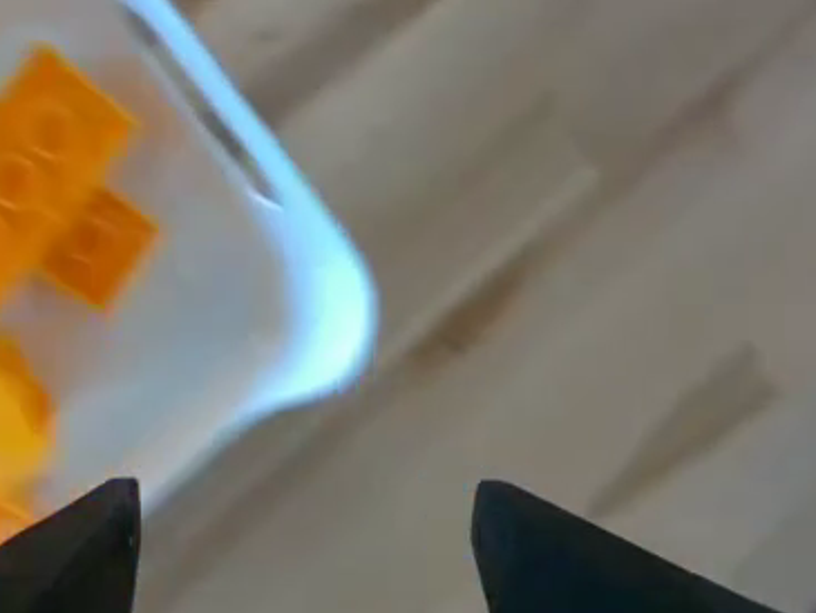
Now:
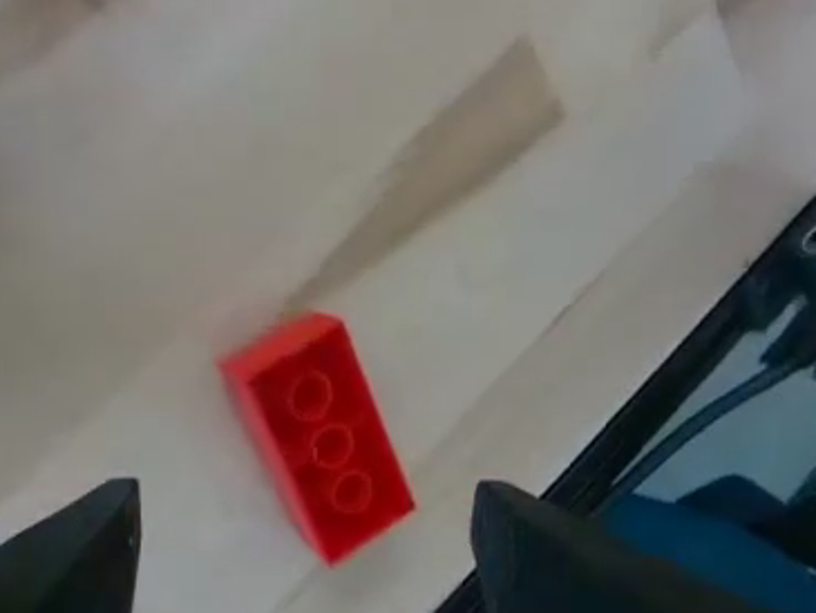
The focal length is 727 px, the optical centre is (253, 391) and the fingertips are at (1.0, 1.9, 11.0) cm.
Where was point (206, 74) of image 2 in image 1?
[524, 386]
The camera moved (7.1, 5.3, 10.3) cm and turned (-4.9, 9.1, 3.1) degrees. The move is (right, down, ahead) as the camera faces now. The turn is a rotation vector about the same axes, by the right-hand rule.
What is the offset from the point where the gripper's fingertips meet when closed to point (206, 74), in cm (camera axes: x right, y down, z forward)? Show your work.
In image 1: (524, 386)
Lens distortion: small
Without the rotation = (524, 386) rotated by (4.9, -9.1, -3.1) degrees = (398, 314)
Shift in y = 314 - 74 = 240 px
Pixels from centre = 314 - 391 = -77 px
Depth = (focal length * move down - pixels from centre * move ahead) / shift = (727 * 5.3 - (-77) * 10.3) / 240 = (3853.1 - (-793.1)) / 240 = 4646.2 / 240 = 19.4 cm
Right of the camera = (x - centre x) * depth / focal length = (206 - 253) * 19.4 / 727 = -1.3 cm
Down from the camera = (y - centre y) * depth / focal length = (74 - 391) * 19.4 / 727 = -8.5 cm
Offset = (right, down, depth) - fingertips = (-1.3, -8.5, 19.4) - (1.0, 1.9, 11.0) = (-2.3, -10.4, 8.4) cm
Between the fingers? no
